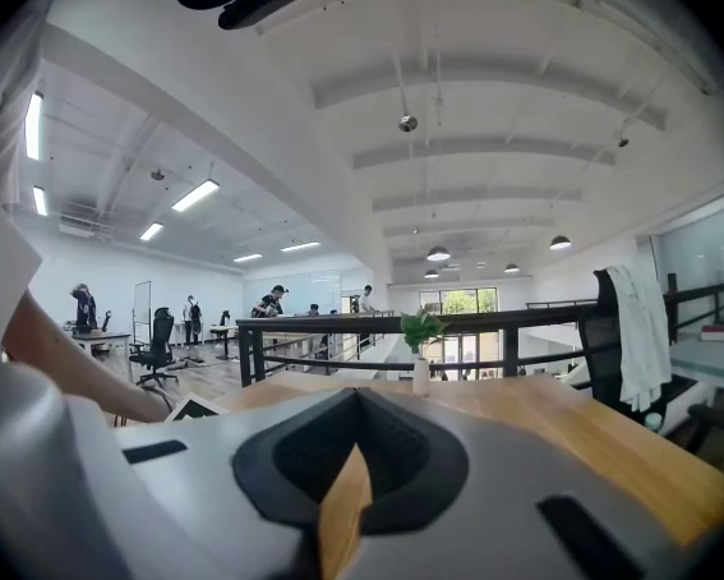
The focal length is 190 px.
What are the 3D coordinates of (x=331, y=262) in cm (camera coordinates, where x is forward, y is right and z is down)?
(570.9, -91.8, -82.9)

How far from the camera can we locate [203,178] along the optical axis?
9.281 feet

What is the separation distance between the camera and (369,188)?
4066 millimetres

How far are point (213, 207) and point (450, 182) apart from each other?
5.595 meters

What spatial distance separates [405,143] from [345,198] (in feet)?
4.726

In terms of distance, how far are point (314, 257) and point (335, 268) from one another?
2.475 ft

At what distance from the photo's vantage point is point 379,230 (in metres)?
5.726

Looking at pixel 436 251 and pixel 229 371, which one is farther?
pixel 436 251

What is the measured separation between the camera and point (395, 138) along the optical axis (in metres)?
2.713

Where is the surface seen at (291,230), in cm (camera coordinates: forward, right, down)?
(519.7, -199.9, -170.8)

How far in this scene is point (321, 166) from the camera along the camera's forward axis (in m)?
2.208

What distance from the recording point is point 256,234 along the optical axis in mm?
5436

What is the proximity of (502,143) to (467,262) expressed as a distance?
4.399m

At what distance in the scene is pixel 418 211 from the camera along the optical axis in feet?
15.843

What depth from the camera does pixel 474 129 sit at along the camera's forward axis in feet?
7.695

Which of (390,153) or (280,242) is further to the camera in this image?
(280,242)
